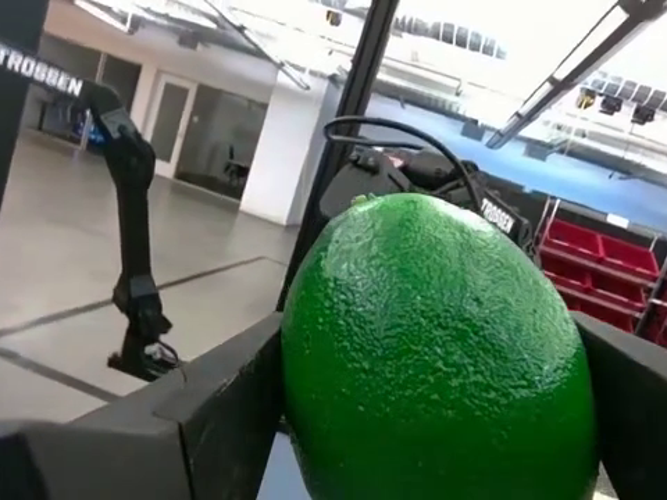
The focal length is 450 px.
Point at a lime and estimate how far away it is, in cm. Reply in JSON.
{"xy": [438, 350], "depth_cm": 7.7}
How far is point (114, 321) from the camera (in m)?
2.615
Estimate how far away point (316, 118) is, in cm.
544.4
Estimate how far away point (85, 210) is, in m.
4.486
